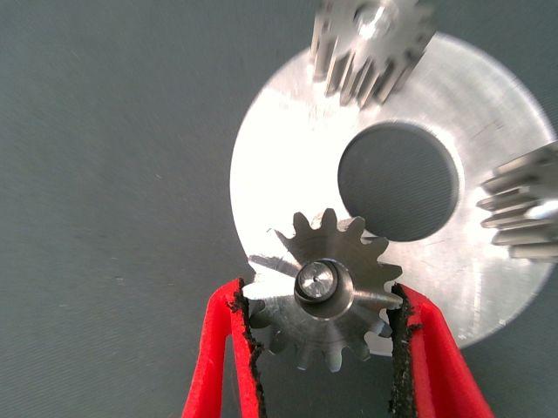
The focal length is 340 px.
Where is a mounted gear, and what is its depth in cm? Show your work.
Location: (323, 293)
Opposite edges: (270, 345), (377, 238)
Apparent size = sqrt((377 - 270)^2 + (345 - 238)^2) = 151 px
Actual size: about 3.9 cm
Distance from the camera = focal length * actual size / apparent size = 340 * 3.9 / 151 = 8.8 cm
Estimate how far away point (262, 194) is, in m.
0.135
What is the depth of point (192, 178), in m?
0.142
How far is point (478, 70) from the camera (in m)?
0.145
